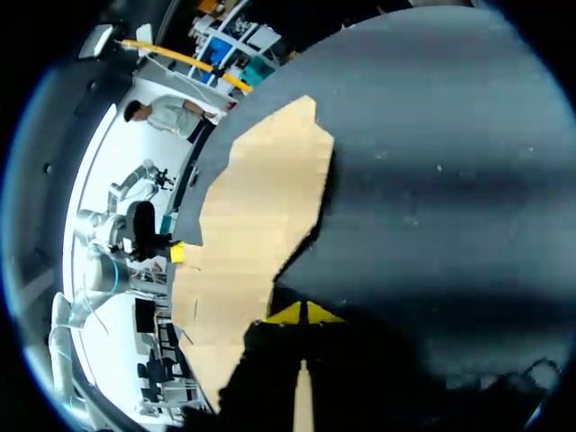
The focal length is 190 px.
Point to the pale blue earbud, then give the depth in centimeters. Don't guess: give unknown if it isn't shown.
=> unknown
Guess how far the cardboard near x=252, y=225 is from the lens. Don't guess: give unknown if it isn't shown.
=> 17.0cm
